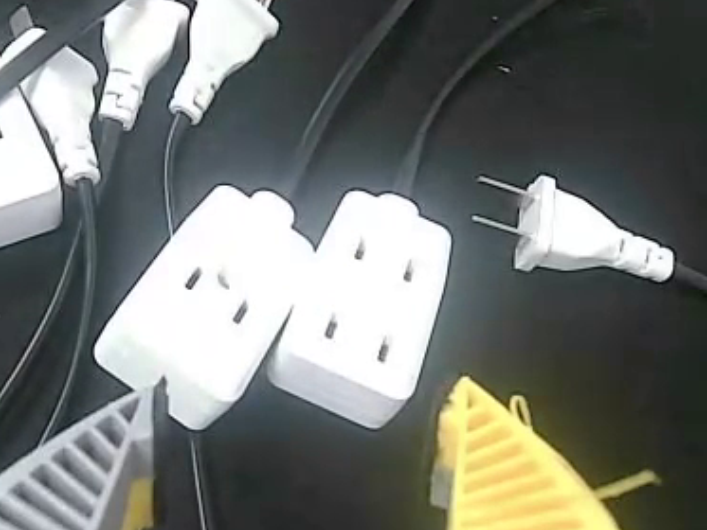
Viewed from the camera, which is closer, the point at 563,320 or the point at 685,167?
the point at 563,320

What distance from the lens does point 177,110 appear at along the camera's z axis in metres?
0.221

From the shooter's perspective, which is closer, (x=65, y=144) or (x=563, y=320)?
(x=65, y=144)

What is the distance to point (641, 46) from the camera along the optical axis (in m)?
0.285

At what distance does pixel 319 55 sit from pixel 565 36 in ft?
0.266

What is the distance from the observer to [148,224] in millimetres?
210

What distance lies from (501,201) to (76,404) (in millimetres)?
125

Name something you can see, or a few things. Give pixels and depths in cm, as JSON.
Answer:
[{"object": "loose two-prong plug", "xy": [573, 229], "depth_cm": 22.7}]

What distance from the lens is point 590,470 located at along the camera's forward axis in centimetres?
20.9

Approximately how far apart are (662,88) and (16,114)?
0.192 metres

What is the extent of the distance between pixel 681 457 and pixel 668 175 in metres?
0.084

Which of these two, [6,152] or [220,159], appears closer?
[6,152]

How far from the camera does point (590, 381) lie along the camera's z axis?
22.1 cm

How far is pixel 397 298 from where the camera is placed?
0.193m

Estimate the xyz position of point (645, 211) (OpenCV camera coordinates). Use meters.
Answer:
(0.080, -0.015, 0.252)

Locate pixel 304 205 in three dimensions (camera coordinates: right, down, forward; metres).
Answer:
(-0.013, -0.016, 0.224)

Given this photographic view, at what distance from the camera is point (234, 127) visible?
0.758 feet

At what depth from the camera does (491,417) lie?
122 mm
